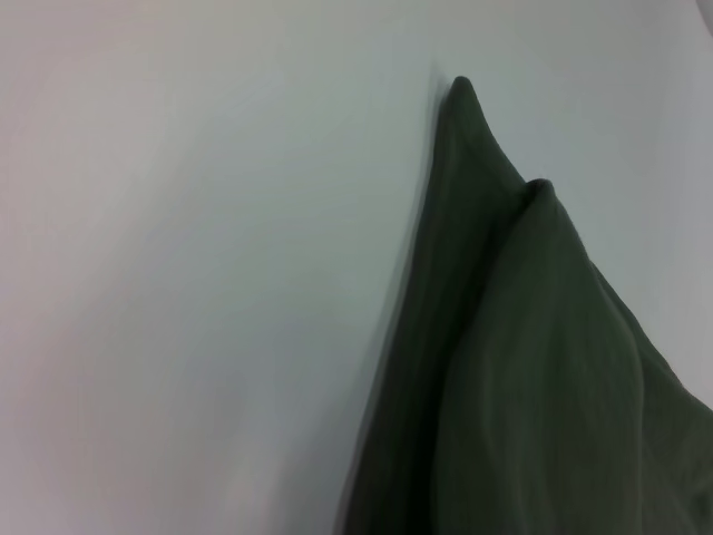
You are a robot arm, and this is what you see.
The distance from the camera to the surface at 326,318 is 21.2 cm.
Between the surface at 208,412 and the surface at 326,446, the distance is 4.3 cm.
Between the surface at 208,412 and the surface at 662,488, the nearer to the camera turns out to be the surface at 208,412.
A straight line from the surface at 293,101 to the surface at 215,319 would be 8.4 cm long.
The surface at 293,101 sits 22.5 cm from the camera.
